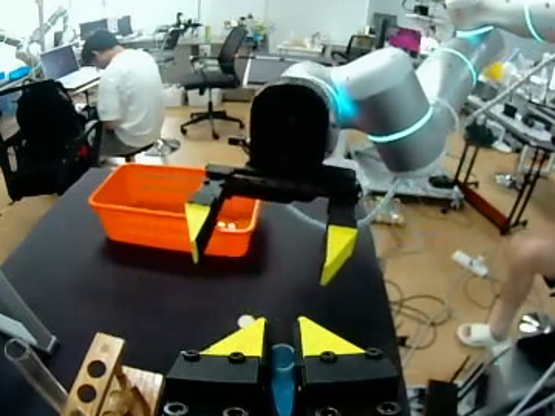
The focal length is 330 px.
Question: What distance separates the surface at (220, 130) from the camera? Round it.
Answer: 10 feet.

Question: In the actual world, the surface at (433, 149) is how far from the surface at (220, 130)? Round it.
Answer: 9 feet.

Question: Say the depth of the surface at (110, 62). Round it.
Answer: 5 feet.

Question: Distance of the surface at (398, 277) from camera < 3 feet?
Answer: No.

